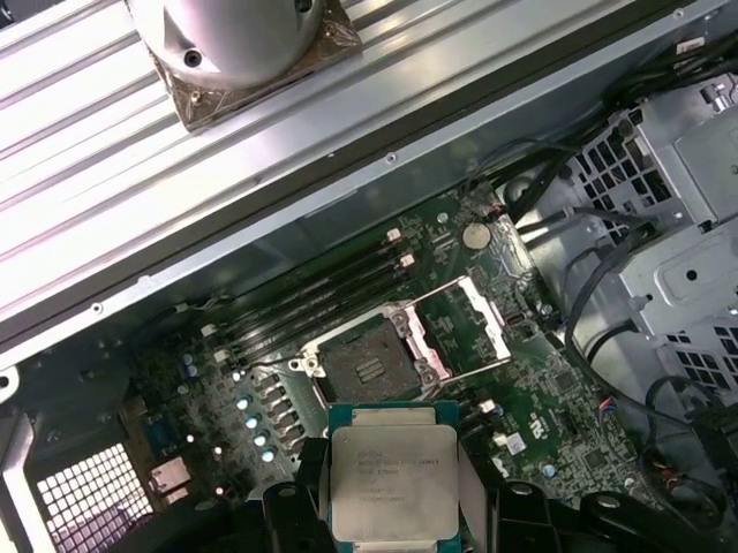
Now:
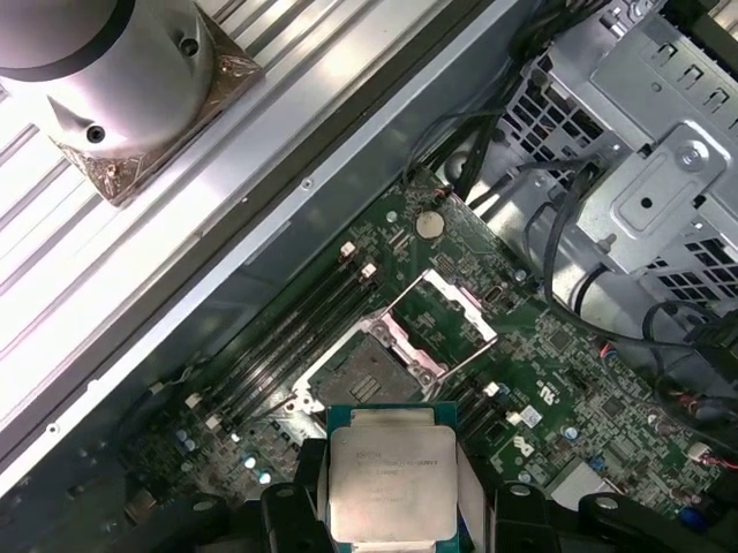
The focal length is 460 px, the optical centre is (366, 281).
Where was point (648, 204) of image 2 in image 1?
[693, 277]
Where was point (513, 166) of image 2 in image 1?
[570, 206]
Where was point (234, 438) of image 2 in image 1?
[235, 377]
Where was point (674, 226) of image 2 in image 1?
[709, 305]
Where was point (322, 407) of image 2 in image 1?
[324, 374]
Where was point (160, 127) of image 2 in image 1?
[252, 70]
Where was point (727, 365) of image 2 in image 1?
[719, 451]
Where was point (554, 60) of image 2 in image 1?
[645, 116]
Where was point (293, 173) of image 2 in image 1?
[377, 146]
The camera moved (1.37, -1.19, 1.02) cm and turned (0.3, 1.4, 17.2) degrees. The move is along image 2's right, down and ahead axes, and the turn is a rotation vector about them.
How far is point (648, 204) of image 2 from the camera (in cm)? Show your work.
Match in image 1: (693, 277)
Lens distortion: small
Without the rotation = (693, 277) rotated by (-0.3, -1.4, -17.2) degrees = (661, 186)
Disparity in y = 186 - 204 = -18 px
Pixels from centre = 186 - 281 = -95 px
Depth = (focal length * move down - pixels from centre * move ahead) / disparity = (460 * (-1.19) - (-95) * 1.02) / (-18) = (-547.4 - (-96.9)) / (-18) = -450.5 / (-18) = 25.0 cm
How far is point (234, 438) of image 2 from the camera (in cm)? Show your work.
Match in image 1: (235, 377)
Lens distortion: small
Without the rotation = (235, 377) rotated by (-0.3, -1.4, -17.2) degrees = (258, 417)
Disparity in x = 258 - 234 = 24 px
Pixels from centre = 258 - 366 = -108 px
Depth = (focal length * move right - pixels from centre * move ahead) / disparity = (460 * 1.37 - (-108) * 1.02) / 24 = (630.2 - (-110.16)) / 24 = 740.36 / 24 = 30.8 cm
